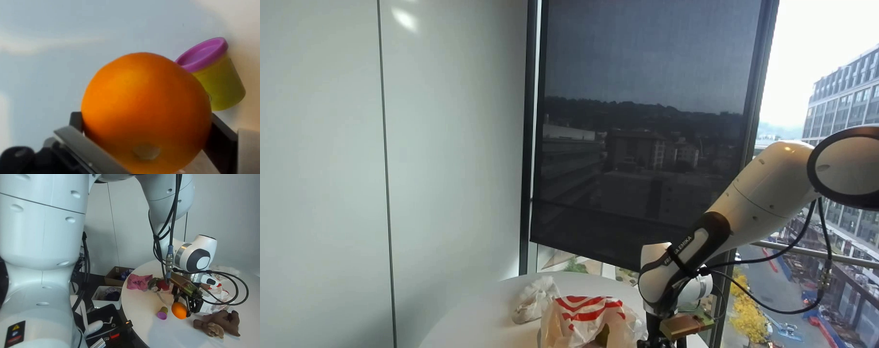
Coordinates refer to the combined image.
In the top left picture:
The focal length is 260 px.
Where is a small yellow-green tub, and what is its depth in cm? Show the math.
Position in the image: (222, 83)
Edges: (196, 45), (239, 102)
Size in pixels = sqrt((239 - 196)^2 + (102 - 45)^2) = 71 px
Real size: about 6.7 cm
Depth = focal length * real size / size in pixels = 260 * 6.7 / 71 = 24.5 cm
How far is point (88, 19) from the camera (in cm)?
27.0
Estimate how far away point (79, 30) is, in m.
0.271
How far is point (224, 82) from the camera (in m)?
0.234
